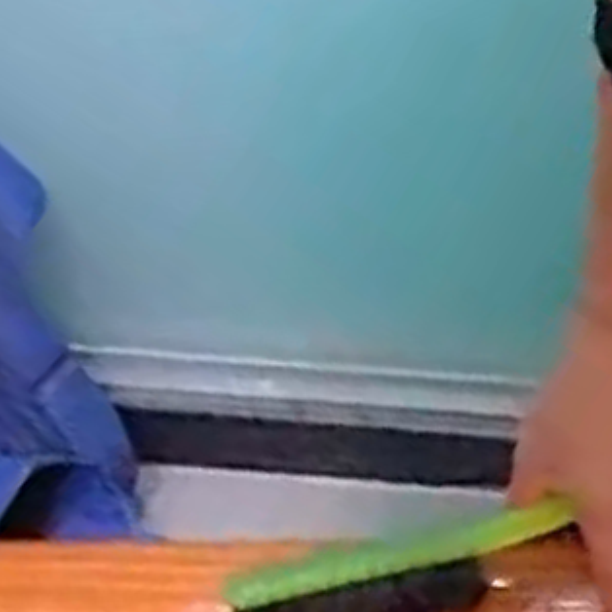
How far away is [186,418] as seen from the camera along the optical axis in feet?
2.324

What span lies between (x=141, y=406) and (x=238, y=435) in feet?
0.164

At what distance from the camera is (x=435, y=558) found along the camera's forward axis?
47.3 cm

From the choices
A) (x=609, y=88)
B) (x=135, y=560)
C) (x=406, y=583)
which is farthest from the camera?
(x=135, y=560)

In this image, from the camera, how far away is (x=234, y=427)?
0.714 m

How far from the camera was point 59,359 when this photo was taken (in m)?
0.683

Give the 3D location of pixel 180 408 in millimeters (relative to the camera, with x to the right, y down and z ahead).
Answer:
(-61, 49, 710)

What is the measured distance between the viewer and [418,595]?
18.44 inches

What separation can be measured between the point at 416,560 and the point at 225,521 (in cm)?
25.7

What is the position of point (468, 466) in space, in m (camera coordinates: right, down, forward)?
(0.082, 0.080, 0.718)

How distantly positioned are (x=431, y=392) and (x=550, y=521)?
0.247 m

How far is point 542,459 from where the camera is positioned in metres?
0.484

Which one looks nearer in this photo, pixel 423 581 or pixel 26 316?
pixel 423 581

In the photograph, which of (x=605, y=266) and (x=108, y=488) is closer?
(x=605, y=266)

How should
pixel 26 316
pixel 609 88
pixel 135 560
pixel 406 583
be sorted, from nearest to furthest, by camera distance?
pixel 609 88
pixel 406 583
pixel 135 560
pixel 26 316

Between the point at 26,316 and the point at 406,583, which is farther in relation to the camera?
the point at 26,316

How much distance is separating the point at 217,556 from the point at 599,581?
0.133 metres

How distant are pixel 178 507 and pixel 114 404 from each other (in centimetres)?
6.2

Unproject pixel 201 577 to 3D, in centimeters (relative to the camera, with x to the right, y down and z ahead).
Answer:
(-3.6, 9.4, 50.9)

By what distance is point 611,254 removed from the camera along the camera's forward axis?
42.7cm

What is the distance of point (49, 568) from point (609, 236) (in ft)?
0.760

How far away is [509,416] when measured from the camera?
28.37 inches

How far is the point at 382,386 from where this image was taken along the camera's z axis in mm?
718
